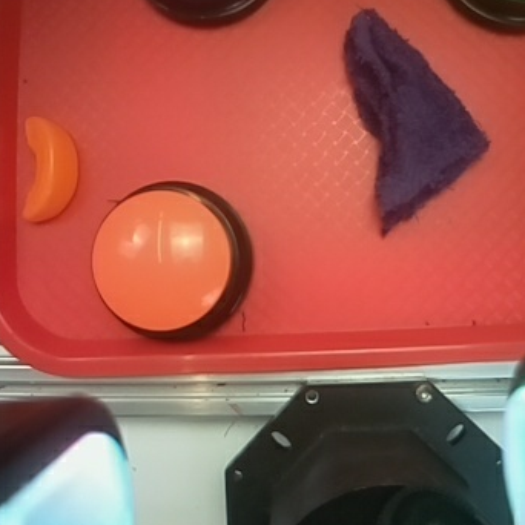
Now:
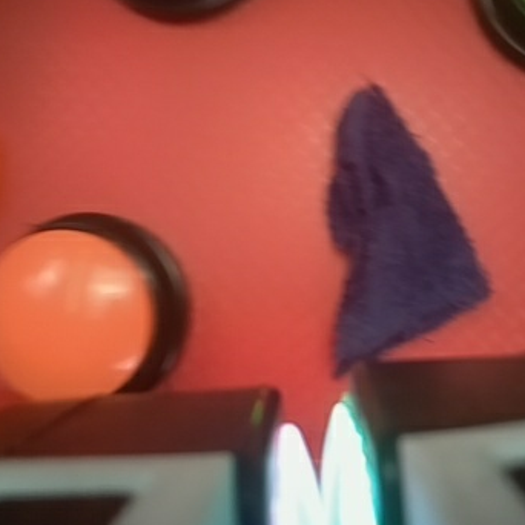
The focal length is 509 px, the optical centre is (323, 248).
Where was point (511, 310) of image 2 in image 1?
[504, 214]
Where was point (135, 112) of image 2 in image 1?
[188, 101]
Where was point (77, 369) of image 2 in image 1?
[178, 297]
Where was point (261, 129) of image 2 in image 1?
[289, 101]
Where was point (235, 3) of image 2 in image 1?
[255, 6]
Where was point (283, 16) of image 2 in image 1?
[293, 11]
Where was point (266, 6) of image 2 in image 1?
[279, 5]
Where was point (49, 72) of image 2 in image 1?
[113, 78]
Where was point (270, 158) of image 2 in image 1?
[300, 122]
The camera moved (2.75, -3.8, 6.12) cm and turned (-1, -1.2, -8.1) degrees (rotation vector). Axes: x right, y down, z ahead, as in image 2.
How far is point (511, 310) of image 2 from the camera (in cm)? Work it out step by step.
Match in image 1: (504, 214)
Lens distortion: small
Without the rotation = (504, 214) rotated by (1, 1.2, 8.1) degrees = (520, 232)
Disparity in y = 232 - 310 = -78 px
Pixels from centre = 232 - 248 = -16 px
Depth = (focal length × move down - pixels from centre × move ahead) / disparity = (509 × (-3.8) - (-16) × 6.12) / (-78) = (-1934.2 - (-97.92)) / (-78) = -1836.28 / (-78) = 23.5 cm
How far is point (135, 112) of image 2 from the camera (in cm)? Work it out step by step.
Match in image 1: (188, 101)
Lens distortion: small
Without the rotation = (188, 101) rotated by (1, 1.2, 8.1) degrees = (221, 75)
Disparity in x = 221 - 135 = 86 px
Pixels from centre = 221 - 323 = -102 px
Depth = (focal length × move right - pixels from centre × move ahead) / disparity = (509 × 2.75 - (-102) × 6.12) / 86 = (1399.75 - (-624.24)) / 86 = 2023.99 / 86 = 23.5 cm
